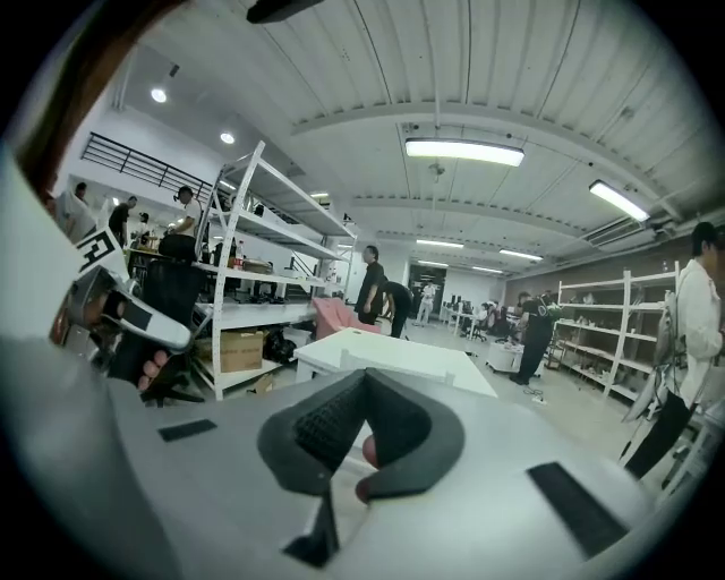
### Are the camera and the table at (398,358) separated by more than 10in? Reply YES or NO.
YES.

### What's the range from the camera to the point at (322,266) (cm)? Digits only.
299.0

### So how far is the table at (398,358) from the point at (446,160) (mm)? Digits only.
2547

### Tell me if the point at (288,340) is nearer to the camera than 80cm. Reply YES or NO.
NO.

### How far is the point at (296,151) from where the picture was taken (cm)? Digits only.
192.4

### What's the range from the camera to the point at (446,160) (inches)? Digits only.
75.4

